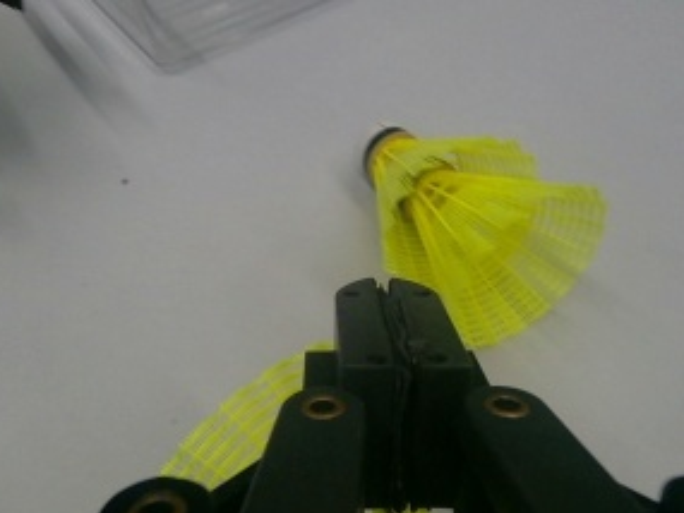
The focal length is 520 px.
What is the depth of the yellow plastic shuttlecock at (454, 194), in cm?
21.2
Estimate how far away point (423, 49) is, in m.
0.303
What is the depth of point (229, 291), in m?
0.209
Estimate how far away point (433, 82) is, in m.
0.285
